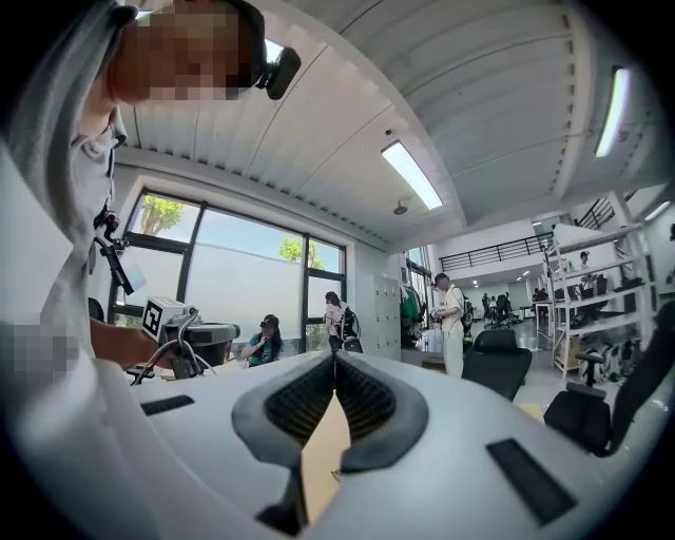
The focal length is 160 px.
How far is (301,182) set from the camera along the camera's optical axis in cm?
199.1

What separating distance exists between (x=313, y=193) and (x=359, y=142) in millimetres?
1025

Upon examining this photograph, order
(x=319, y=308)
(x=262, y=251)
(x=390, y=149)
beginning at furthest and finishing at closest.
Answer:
(x=319, y=308), (x=262, y=251), (x=390, y=149)

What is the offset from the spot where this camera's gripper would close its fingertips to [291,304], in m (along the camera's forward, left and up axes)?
(2.343, 0.703, -0.458)

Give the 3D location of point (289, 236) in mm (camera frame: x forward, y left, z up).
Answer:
(2607, 795, 599)

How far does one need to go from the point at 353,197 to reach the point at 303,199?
0.791 m

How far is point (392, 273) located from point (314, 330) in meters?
2.428

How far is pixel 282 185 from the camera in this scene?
2017 mm

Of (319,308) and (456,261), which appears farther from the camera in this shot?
(456,261)

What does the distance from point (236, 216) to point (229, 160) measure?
793 mm

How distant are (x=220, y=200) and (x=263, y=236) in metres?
0.800

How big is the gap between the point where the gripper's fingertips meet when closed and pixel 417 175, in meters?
1.834

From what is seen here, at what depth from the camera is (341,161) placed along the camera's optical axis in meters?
1.657

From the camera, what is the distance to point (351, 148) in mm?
1466

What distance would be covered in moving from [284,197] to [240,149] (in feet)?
2.927

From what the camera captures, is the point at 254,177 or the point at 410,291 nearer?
the point at 254,177

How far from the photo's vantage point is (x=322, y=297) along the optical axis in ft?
9.270

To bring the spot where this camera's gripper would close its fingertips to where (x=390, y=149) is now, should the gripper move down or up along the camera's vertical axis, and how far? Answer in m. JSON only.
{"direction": "up", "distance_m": 1.096}

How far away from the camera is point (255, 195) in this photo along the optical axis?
1.890 m

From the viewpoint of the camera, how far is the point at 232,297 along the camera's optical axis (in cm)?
191.8

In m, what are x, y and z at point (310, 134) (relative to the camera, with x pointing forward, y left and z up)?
(1.299, 0.259, 1.383)

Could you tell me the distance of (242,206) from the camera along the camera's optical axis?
1.927m

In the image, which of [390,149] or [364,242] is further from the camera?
[364,242]

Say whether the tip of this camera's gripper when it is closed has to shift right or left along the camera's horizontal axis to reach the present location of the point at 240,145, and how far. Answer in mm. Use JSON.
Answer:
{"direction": "left", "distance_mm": 1038}

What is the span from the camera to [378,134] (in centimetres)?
127.9

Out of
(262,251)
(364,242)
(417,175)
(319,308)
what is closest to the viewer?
(417,175)

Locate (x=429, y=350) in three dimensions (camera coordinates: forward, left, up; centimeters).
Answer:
(306.7, -209.0, -176.2)
